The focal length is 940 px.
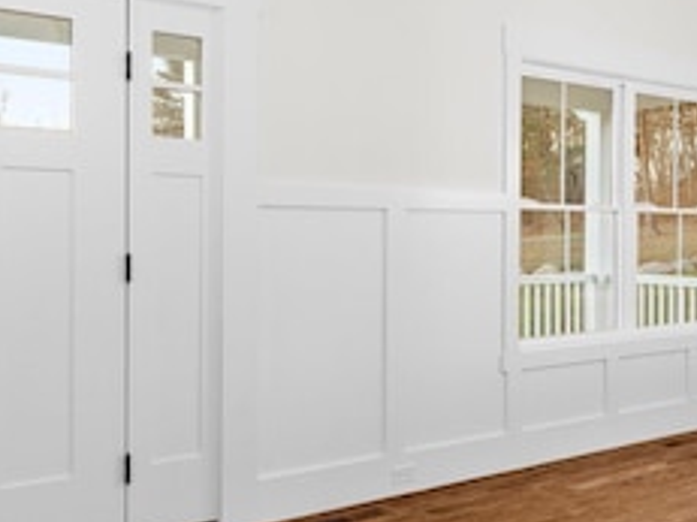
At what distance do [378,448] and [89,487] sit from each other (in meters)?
1.25

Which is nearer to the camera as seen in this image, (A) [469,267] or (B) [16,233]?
(B) [16,233]

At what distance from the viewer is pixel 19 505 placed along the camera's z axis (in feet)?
12.5

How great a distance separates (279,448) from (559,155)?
2.24 metres

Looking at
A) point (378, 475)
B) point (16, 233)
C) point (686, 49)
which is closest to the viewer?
point (16, 233)

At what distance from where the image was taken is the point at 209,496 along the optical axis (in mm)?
4159

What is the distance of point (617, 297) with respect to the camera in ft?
17.8

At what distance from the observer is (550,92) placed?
5.17 m

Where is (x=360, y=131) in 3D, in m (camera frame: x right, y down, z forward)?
(0.08, -0.60, 4.45)

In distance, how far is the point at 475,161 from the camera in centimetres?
478

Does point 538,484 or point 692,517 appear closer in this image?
point 692,517

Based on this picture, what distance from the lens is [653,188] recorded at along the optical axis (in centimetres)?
558

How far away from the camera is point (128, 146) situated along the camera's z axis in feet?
13.1

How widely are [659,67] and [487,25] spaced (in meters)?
1.29

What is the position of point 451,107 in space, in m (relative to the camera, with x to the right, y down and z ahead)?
(0.53, -0.77, 4.69)

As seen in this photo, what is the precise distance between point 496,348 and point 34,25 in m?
2.51

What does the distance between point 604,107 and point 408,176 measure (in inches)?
59.6

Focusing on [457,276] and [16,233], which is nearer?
[16,233]

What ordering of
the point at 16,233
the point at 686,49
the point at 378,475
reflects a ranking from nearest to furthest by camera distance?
the point at 16,233 < the point at 378,475 < the point at 686,49

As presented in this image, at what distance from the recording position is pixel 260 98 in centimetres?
420

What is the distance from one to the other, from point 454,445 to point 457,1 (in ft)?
7.28

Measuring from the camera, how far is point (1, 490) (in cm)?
379

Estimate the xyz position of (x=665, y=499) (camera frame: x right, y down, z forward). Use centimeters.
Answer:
(148, 112, 420)
